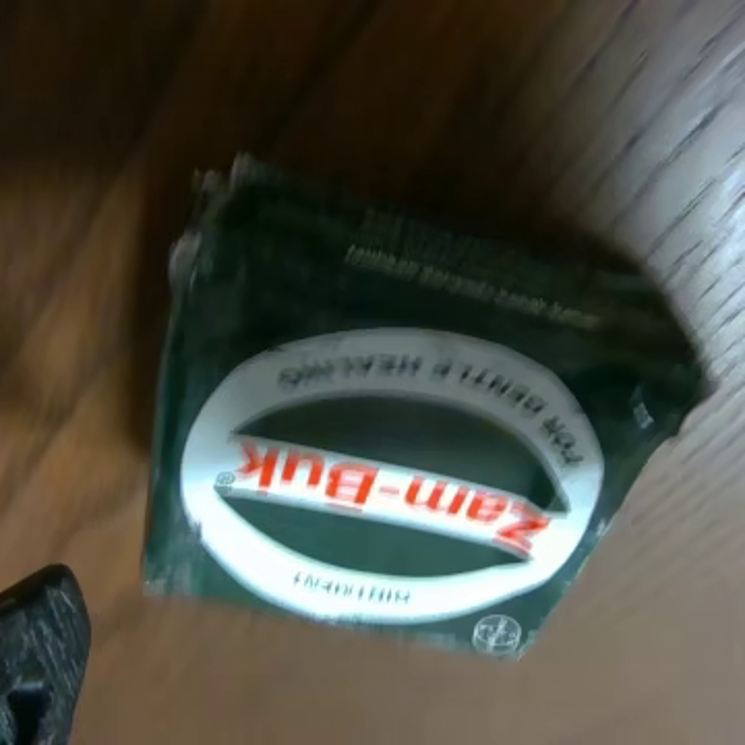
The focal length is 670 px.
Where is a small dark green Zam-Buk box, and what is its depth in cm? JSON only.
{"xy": [427, 390], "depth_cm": 8.0}
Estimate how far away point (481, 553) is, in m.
0.097
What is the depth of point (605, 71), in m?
0.082
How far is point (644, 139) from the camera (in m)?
0.087
